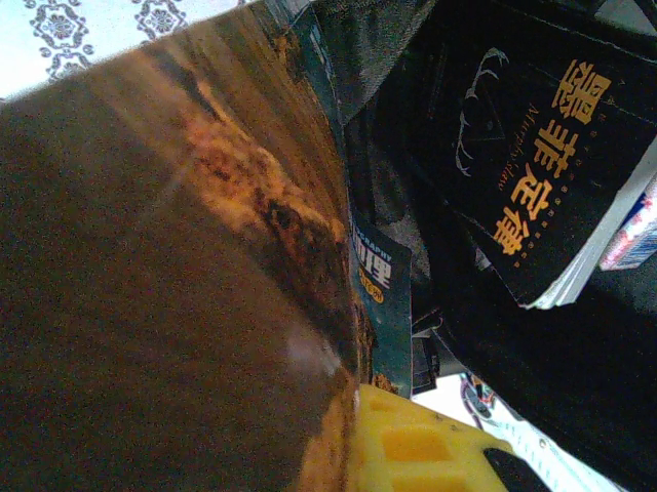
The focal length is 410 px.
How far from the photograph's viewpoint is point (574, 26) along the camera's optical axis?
0.659 ft

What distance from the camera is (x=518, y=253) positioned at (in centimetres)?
25.3

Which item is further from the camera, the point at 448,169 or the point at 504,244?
the point at 448,169

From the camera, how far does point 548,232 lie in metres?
0.232

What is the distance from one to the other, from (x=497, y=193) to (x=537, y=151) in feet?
0.140

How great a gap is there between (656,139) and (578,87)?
0.048 m

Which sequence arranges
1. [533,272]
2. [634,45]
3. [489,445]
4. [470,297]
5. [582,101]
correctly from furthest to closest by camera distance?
[470,297] > [533,272] > [582,101] > [634,45] > [489,445]

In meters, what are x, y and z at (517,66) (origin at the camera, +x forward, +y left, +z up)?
(0.236, -0.112, 0.109)

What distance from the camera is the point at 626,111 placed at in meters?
0.180

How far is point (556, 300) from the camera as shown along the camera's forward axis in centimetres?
24.2

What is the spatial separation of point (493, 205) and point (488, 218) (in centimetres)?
1.1

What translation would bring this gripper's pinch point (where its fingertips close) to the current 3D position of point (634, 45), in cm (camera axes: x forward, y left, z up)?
(8.3, -13.4, 12.6)

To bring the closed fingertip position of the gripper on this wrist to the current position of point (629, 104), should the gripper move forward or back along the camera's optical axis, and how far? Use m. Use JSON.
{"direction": "forward", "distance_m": 0.086}

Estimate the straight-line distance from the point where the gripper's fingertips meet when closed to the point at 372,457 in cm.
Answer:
3.2

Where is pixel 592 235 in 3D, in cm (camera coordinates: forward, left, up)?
(20.8, -13.7, 0.8)

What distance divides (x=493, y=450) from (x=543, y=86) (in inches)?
8.70

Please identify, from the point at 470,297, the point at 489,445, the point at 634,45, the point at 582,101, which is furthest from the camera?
the point at 470,297

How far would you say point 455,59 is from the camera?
0.294 meters

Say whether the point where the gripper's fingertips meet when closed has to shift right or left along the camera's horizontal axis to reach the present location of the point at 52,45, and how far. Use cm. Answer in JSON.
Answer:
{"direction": "left", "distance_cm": 38.5}

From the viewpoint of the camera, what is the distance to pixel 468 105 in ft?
0.942

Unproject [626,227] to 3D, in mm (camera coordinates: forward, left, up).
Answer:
(214, -159, 13)

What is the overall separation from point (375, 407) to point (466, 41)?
281mm

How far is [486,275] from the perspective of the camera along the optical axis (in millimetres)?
299

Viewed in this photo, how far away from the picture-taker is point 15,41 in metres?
0.546

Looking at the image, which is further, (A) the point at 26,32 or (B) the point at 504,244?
(A) the point at 26,32

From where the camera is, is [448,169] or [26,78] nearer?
[448,169]

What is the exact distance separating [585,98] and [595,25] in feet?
0.110
